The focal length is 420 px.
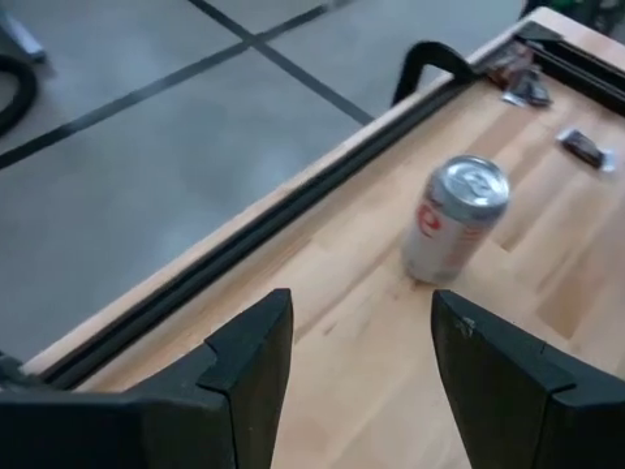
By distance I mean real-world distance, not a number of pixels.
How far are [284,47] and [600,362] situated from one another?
2059mm

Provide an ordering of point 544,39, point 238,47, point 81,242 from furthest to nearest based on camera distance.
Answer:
point 238,47
point 81,242
point 544,39

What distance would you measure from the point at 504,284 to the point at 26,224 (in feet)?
4.96

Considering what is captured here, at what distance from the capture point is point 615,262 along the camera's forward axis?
441 millimetres

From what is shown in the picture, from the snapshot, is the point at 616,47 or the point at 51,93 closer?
the point at 616,47

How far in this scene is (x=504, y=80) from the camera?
1.929ft

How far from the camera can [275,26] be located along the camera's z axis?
220.3 centimetres

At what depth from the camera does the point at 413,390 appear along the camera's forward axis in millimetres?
355

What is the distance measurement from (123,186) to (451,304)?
1614 mm

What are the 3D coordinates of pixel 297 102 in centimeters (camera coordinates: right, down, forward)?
(-6.5, -58.1, 186.6)

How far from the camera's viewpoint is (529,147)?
53.2 cm

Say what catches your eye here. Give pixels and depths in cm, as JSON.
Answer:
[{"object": "silver can", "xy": [456, 218], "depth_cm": 32.5}]

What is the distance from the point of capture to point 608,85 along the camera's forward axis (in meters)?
0.59

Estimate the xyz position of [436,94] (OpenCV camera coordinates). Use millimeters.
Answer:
(168, -189, 564)

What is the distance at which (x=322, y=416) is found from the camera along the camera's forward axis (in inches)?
13.37

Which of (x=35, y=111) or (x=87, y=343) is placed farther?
(x=35, y=111)

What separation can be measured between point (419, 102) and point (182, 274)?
37.1 centimetres

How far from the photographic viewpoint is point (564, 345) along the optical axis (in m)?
0.39
